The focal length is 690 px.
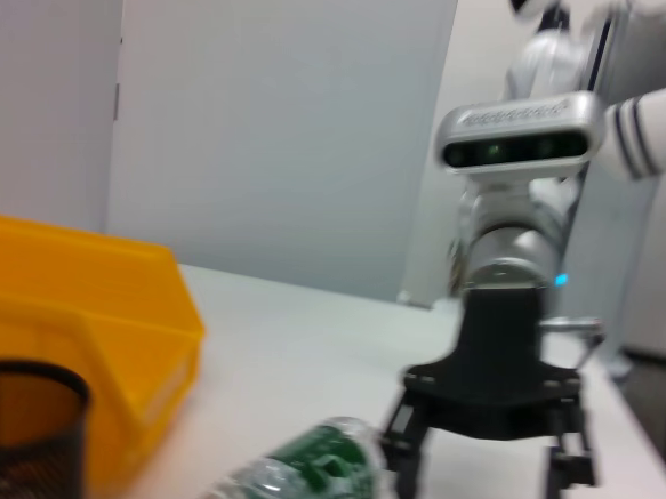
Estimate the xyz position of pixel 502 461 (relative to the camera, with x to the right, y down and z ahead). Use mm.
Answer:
(127, 161, 530)

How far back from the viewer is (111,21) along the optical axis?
79.1 centimetres

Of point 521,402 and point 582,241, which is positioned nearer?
point 521,402

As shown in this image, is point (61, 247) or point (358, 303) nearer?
point (61, 247)

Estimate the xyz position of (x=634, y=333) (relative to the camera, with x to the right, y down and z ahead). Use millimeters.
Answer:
(1252, 353, 2948)

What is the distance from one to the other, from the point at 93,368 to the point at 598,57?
181.4 cm

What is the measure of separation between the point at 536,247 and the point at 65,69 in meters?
0.518

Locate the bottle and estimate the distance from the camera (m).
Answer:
[302, 483], 0.369 m

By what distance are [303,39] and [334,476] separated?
58.9 cm

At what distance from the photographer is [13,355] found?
0.396m

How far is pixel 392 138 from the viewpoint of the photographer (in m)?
0.881

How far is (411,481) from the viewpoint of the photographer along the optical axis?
0.384 metres

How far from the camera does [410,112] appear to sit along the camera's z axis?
34.38 inches

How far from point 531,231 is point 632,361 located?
9.187 feet

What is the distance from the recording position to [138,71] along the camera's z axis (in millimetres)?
840

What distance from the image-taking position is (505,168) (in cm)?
39.6

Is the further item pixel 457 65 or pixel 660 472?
pixel 457 65

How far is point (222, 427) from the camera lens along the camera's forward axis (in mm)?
512
